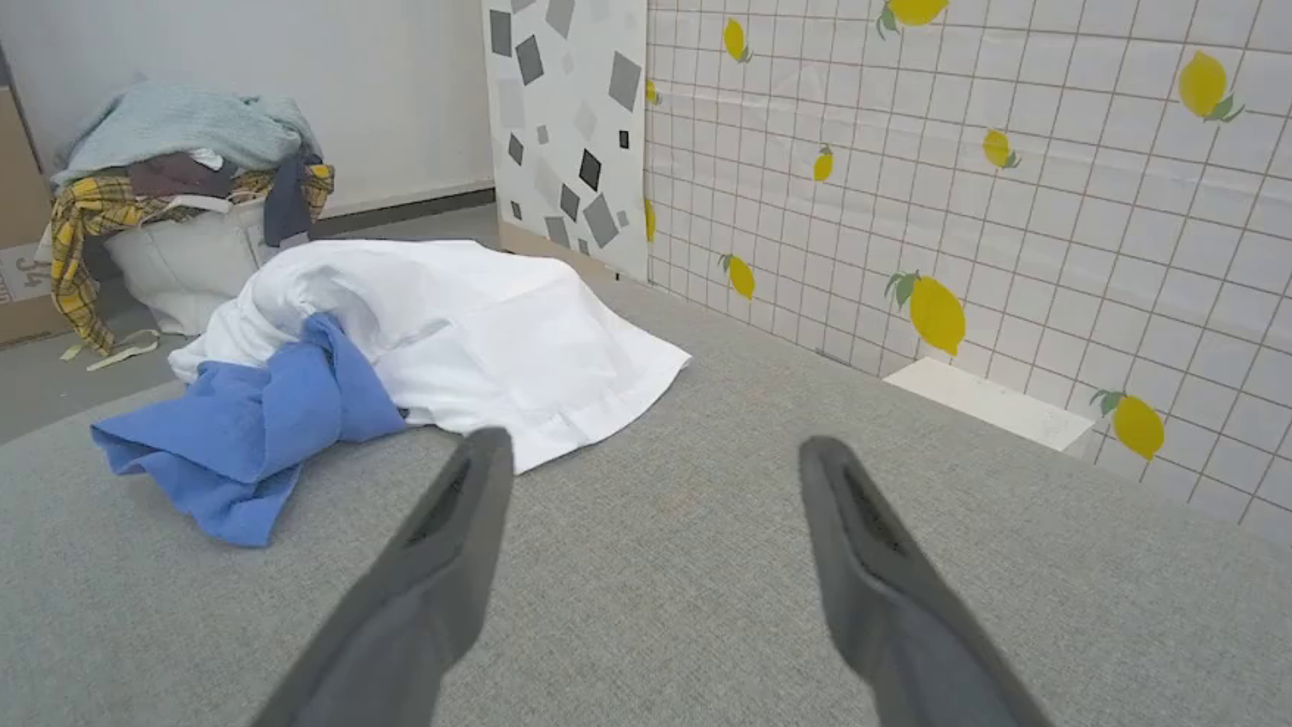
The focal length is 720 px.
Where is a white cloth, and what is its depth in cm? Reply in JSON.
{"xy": [493, 346], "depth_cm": 38.7}
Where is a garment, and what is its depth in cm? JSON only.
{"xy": [219, 442], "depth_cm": 33.2}
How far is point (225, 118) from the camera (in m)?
1.251
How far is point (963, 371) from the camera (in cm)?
91.8
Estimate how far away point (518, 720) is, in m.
0.234
